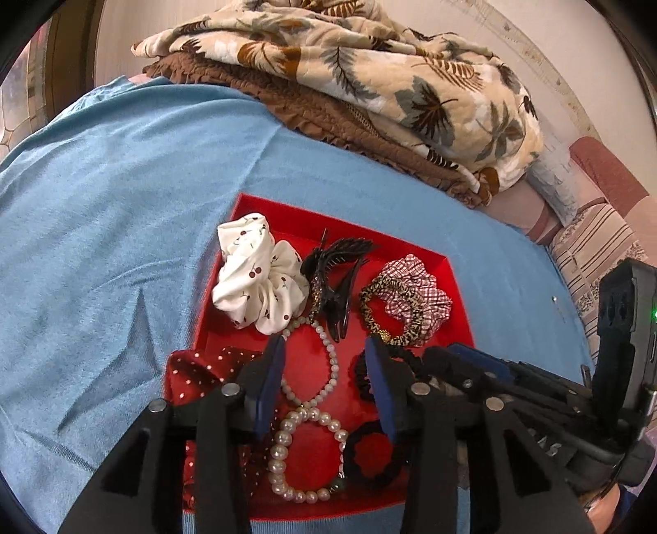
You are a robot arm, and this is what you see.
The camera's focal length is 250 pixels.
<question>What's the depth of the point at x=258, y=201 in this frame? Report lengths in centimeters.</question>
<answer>The point at x=258, y=201 sits about 20.9 cm away.</answer>
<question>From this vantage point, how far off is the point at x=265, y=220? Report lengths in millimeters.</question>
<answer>About 161 mm from the camera.</answer>
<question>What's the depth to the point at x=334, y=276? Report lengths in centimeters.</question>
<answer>Estimated at 23.0 cm.</answer>
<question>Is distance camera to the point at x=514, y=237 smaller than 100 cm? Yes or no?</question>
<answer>Yes.</answer>
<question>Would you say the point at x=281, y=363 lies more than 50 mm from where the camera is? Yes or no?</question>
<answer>Yes.</answer>
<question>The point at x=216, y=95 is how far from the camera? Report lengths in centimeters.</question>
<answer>About 32.4 cm.</answer>
